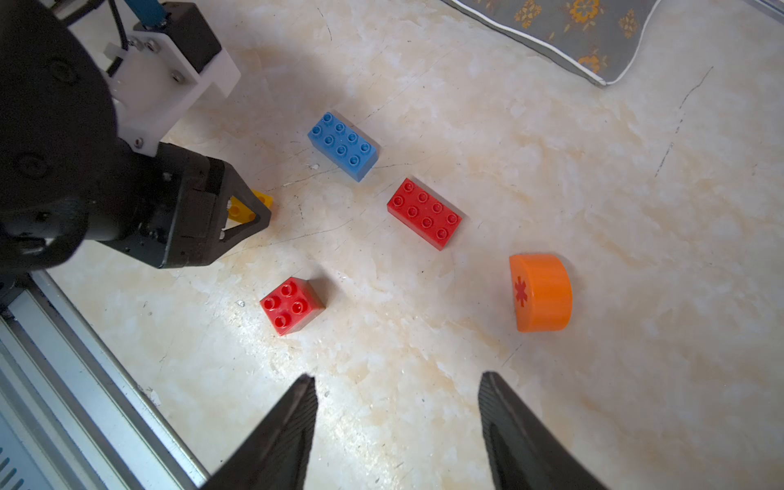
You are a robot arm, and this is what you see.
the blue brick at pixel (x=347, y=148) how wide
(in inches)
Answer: 1.3 inches
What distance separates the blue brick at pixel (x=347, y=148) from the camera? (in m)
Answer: 0.269 metres
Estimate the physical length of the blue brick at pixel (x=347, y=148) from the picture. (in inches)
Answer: 2.6 inches
